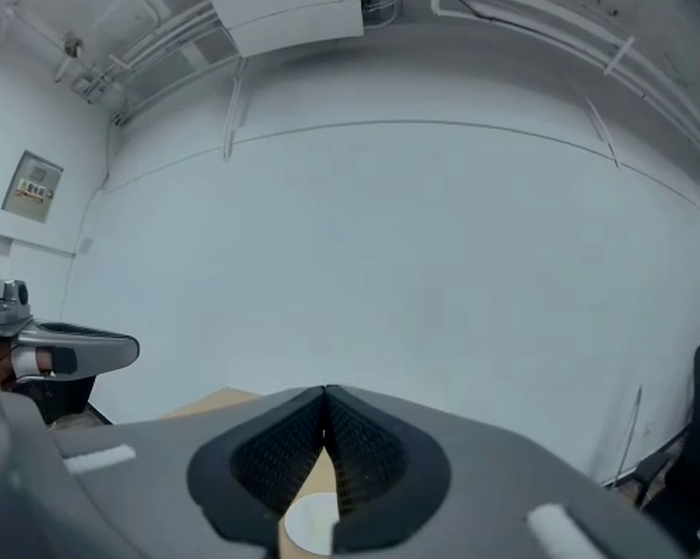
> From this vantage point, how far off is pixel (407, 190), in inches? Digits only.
35.4
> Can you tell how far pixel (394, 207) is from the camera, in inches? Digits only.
35.0
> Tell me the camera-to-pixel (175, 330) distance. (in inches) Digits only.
34.9
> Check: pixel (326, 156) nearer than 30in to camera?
no
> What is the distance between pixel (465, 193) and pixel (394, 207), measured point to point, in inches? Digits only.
13.1
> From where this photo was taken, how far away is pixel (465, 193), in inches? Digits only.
34.3
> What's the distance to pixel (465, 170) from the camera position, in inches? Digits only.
35.1
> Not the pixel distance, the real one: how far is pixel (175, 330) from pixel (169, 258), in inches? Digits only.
16.3
